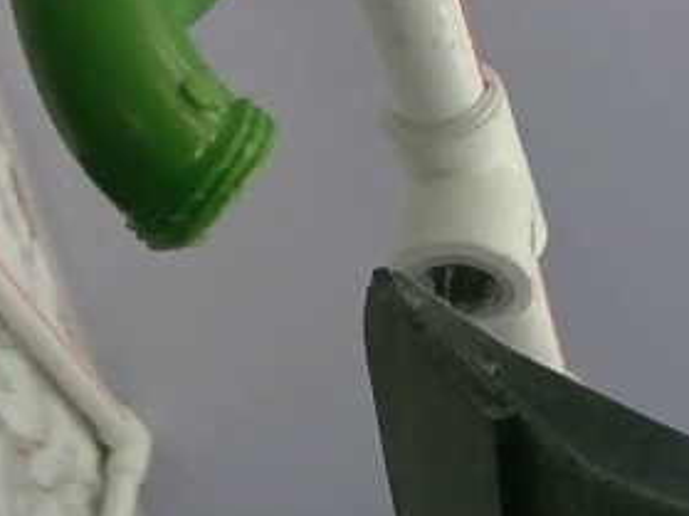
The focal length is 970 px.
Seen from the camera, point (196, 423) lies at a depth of 0.828 m.
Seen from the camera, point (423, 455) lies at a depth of 0.115 m.
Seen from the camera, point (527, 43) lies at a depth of 0.656 m.
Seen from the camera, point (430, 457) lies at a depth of 0.110 m.
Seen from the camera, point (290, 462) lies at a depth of 0.827 m.
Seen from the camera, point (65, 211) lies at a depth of 0.768 m.
